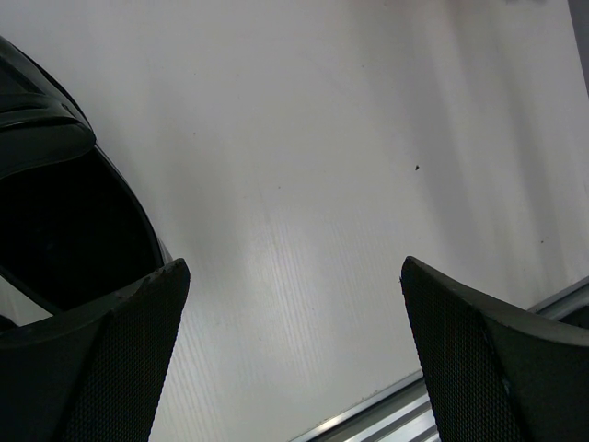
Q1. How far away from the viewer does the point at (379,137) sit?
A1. Roughly 40.7 centimeters from the viewpoint.

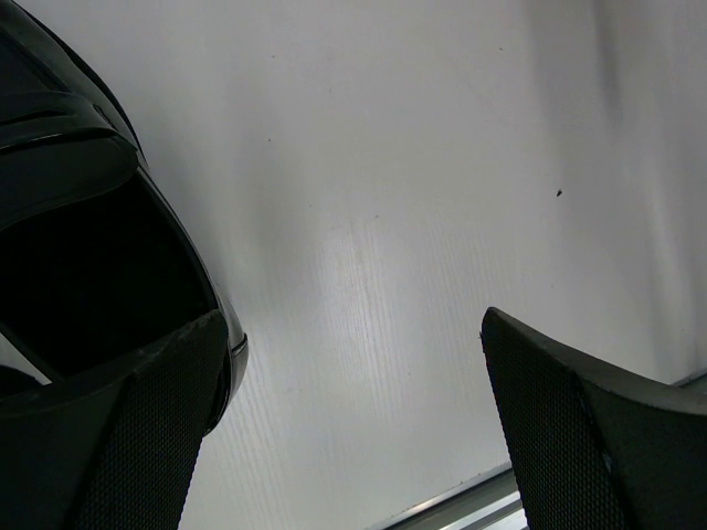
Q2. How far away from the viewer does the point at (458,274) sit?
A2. Roughly 34.7 centimeters from the viewpoint.

